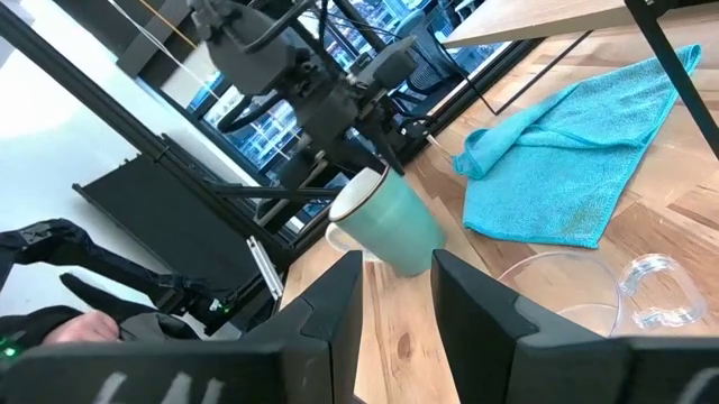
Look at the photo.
Which direction, left or right, aligns the end effector with the teal cloth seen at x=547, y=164? right
What distance is the pale green mug from the robot's fingertips in metres? Number only. 0.27
